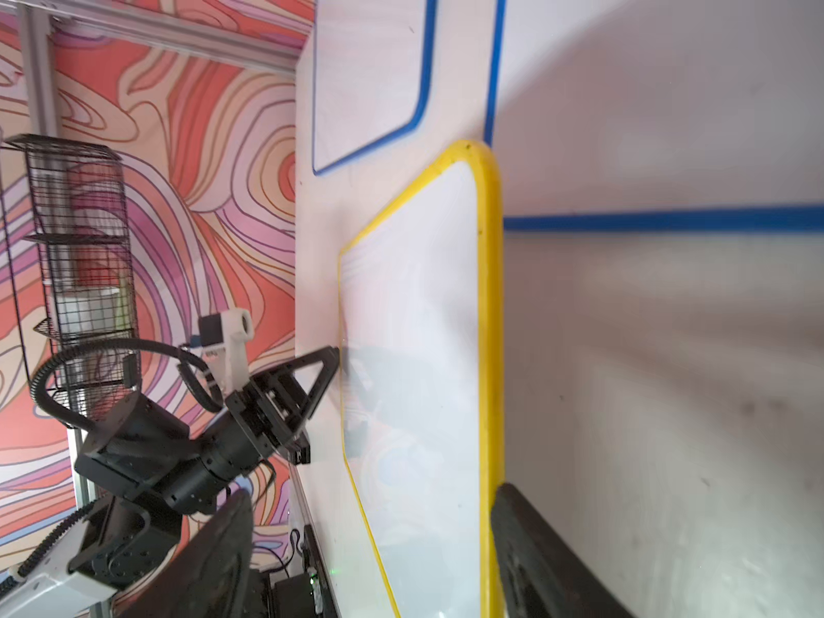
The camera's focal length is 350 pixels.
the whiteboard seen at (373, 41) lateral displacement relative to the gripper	left by 0.005 meters
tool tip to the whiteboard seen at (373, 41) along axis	0.283 meters
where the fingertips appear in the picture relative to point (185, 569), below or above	above
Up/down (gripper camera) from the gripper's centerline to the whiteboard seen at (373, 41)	up
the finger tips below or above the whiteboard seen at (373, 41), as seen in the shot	below
